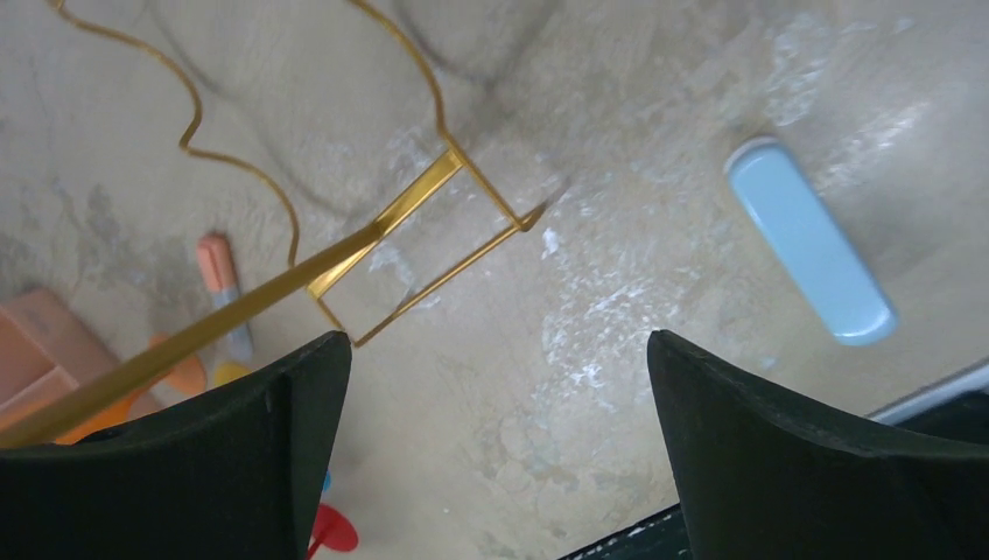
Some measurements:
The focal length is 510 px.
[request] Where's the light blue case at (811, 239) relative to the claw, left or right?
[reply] right
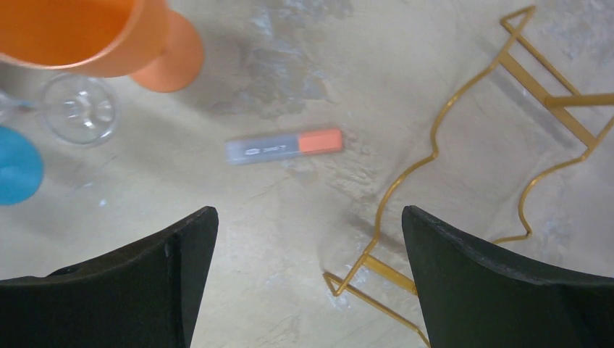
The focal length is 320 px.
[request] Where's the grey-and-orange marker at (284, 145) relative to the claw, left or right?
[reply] left
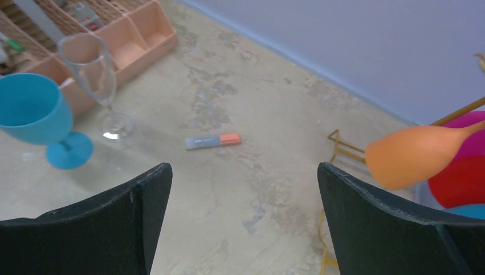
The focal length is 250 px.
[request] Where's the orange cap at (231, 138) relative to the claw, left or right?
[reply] left
